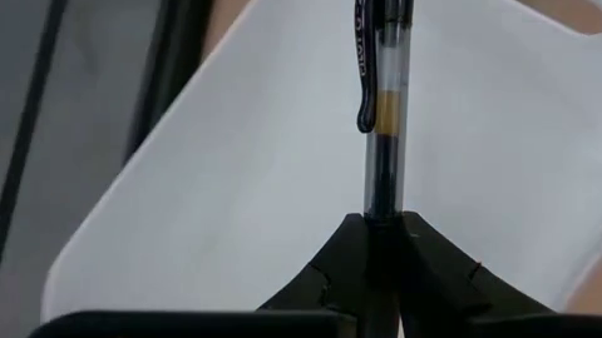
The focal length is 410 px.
**Question:** How far is the surface at column 289, row 120 from where the picture was taken?
A) 11 centimetres
B) 20 centimetres
C) 6 centimetres
**Answer:** B

**Question:** closer one? the black pen at column 381, row 58 / the surface at column 230, row 34
A) the black pen at column 381, row 58
B) the surface at column 230, row 34
**Answer:** A

**Question:** distance camera the surface at column 181, row 252
A) 20 centimetres
B) 33 centimetres
**Answer:** A

